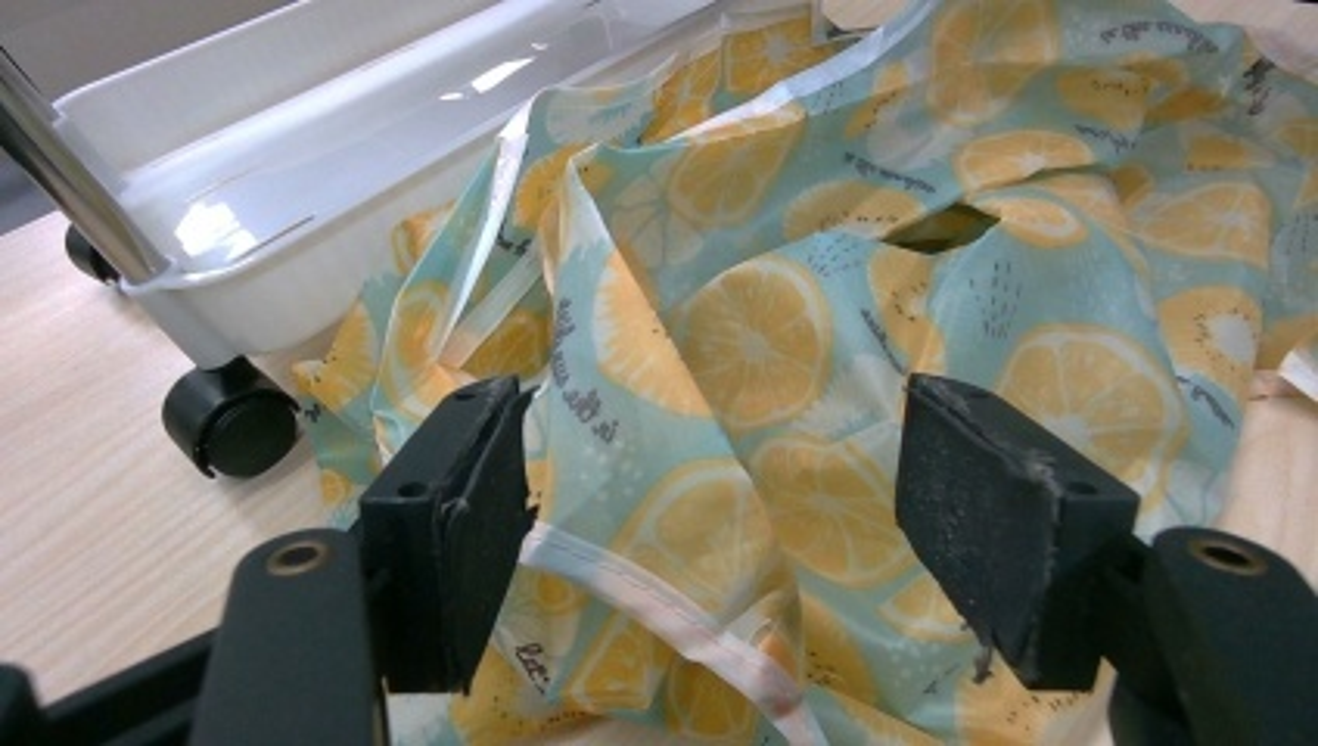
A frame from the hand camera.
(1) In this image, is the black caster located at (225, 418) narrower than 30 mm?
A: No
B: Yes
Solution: A: No
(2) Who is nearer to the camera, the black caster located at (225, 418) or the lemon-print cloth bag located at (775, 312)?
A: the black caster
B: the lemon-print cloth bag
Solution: B: the lemon-print cloth bag
